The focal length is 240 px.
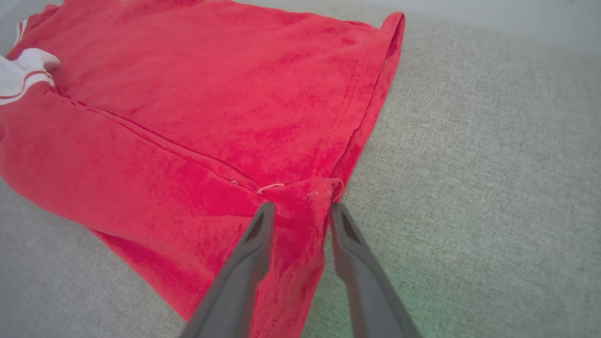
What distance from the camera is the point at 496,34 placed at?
201mm

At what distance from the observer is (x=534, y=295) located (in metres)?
0.114

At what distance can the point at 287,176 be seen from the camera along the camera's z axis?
135 mm

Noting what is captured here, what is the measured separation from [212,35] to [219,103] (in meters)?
0.093

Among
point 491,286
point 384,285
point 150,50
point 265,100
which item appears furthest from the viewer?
point 150,50

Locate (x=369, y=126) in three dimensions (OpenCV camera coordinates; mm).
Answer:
(45, -28, 155)

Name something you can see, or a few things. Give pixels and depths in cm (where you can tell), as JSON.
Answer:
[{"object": "red hem", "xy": [305, 196]}, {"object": "garment", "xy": [198, 89], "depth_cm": 17.0}]

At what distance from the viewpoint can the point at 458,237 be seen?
0.418 feet

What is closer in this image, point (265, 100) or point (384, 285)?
point (384, 285)

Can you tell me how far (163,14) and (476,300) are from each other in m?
0.337

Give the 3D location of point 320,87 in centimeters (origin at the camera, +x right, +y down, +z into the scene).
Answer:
(1.3, -5.4, 15.8)

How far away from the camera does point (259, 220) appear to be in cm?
9.0

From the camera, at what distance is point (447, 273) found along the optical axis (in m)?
0.121

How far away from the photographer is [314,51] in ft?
0.604

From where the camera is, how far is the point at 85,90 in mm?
188

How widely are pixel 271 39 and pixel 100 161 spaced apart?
0.512 feet

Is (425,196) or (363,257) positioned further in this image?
(425,196)

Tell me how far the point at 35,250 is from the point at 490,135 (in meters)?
0.317
